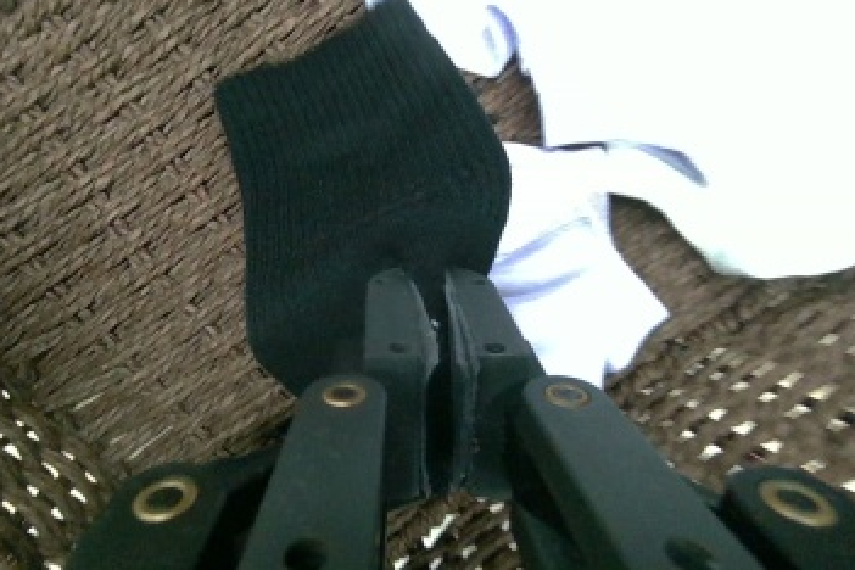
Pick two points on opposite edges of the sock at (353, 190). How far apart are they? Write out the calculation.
Real size ~ 8.5 cm
Edges: (247, 244), (489, 123)
Size in the image = sqrt((489 - 247)**2 + (244 - 123)**2) = 271 px
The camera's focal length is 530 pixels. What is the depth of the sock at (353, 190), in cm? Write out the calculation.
Depth = focal length * real size / size in the image = 530 * 8.5 / 271 = 16.6 cm
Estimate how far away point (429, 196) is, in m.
0.152
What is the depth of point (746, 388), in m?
0.164
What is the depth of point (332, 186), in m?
0.167
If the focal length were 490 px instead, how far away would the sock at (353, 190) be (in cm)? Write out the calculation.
Depth = focal length * real size / size in the image = 490 * 8.5 / 271 = 15.4 cm
